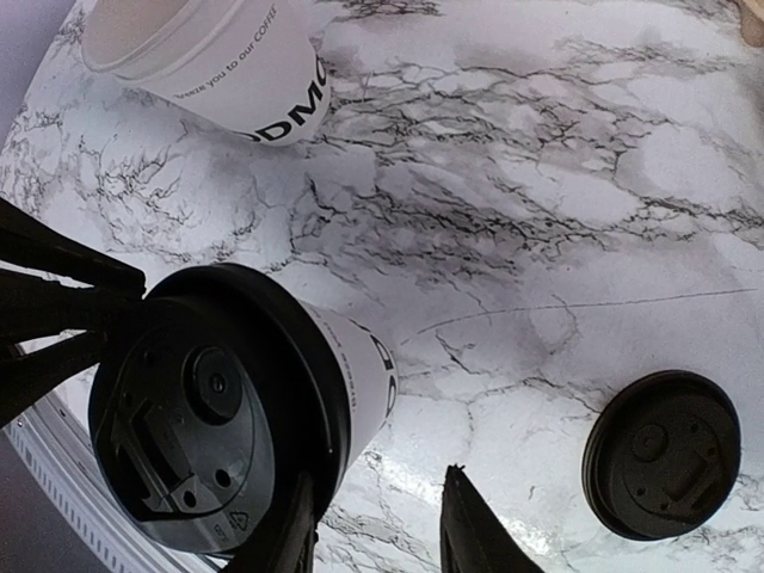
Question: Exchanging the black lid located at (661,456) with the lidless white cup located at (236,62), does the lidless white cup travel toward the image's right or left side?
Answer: Right.

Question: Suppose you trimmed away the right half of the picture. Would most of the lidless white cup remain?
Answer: Yes.

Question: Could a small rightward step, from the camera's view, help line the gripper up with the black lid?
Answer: Yes.

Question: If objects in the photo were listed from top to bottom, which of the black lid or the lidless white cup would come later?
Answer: The black lid.

